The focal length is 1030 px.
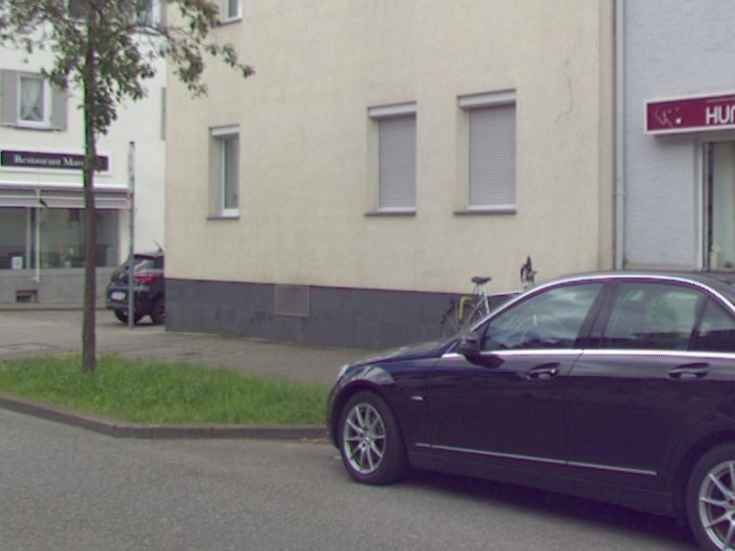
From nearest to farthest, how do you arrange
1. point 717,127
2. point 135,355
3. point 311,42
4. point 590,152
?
point 717,127 < point 590,152 < point 135,355 < point 311,42

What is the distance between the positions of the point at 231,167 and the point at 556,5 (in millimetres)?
7056

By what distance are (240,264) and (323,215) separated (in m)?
2.06

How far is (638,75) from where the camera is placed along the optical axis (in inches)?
409

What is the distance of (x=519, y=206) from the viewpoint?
11.3 metres

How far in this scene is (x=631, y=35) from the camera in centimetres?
1042

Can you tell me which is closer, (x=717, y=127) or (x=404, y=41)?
(x=717, y=127)

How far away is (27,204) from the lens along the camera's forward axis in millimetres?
27287

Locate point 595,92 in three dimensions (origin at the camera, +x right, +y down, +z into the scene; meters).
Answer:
(2.38, -1.87, 10.43)

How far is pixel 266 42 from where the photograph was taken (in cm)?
1486

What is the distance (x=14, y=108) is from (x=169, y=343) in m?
15.4

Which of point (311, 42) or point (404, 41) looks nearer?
point (404, 41)

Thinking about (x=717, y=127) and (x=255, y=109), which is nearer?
(x=717, y=127)

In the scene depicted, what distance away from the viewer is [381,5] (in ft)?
42.4

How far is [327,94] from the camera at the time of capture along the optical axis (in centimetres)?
1384

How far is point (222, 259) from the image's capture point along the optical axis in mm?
15835

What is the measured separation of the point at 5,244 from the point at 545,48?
25341 millimetres

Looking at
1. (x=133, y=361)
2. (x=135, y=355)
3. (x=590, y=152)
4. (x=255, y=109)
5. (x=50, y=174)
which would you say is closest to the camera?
(x=590, y=152)

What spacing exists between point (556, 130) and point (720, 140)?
1.75 m

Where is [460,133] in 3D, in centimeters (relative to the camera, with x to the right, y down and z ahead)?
(111, -164, 1207)

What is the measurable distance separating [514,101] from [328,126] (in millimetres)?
3127

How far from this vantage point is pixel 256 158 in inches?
597

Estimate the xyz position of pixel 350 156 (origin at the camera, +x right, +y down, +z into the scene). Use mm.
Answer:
(-195, -1513, 13502)
